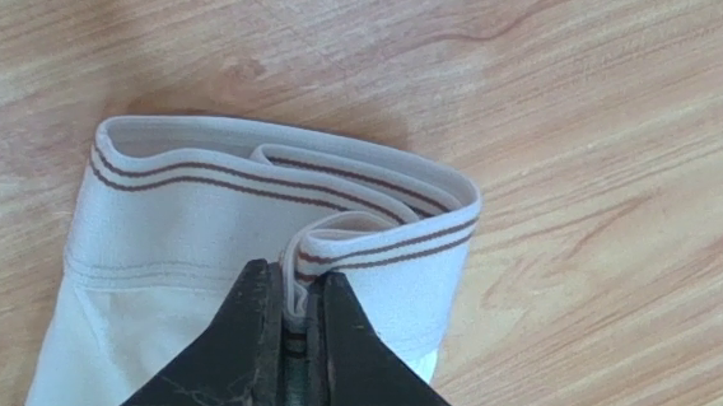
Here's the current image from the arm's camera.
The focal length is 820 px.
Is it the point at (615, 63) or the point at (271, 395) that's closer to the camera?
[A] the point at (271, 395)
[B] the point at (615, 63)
A
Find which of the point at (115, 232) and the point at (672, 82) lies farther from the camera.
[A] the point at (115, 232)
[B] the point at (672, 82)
B
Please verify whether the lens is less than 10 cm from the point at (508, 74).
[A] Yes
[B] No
B
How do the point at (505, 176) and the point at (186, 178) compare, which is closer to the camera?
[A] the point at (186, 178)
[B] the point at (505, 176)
A
